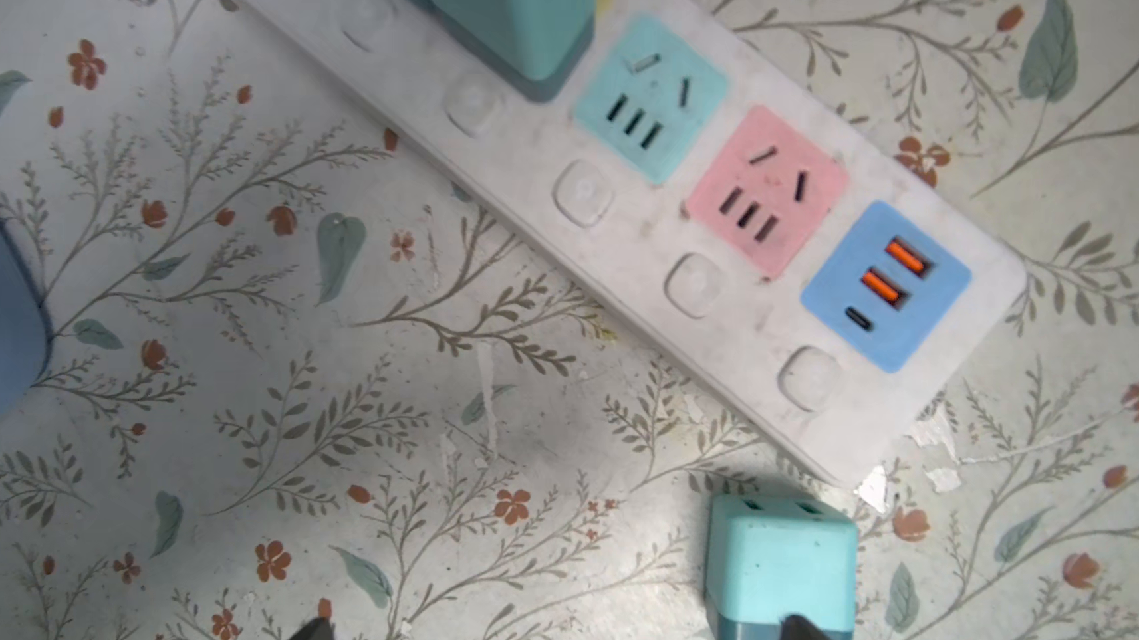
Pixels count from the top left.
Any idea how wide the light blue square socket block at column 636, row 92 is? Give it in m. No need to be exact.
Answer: 0.03 metres
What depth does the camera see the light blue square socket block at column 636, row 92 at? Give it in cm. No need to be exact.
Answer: 13 centimetres
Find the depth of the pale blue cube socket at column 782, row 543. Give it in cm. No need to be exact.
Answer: 14 centimetres
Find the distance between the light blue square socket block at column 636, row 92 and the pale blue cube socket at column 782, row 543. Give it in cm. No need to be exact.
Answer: 14 centimetres
